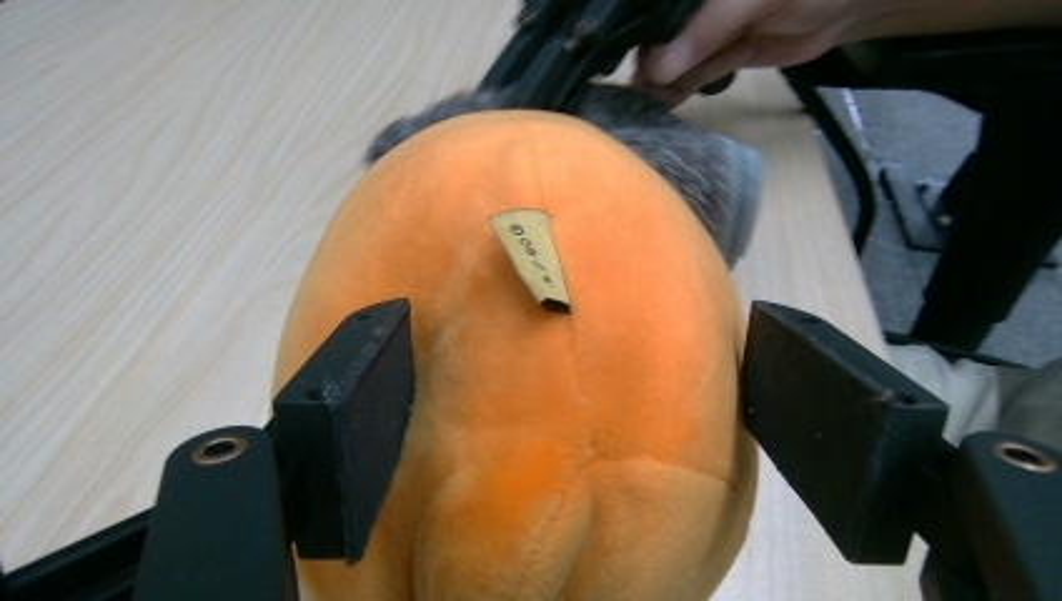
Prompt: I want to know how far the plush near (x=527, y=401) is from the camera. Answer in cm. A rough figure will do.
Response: 9 cm

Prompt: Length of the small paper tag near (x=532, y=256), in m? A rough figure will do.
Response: 0.02 m

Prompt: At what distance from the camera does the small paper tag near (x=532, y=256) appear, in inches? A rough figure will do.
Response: 4 in

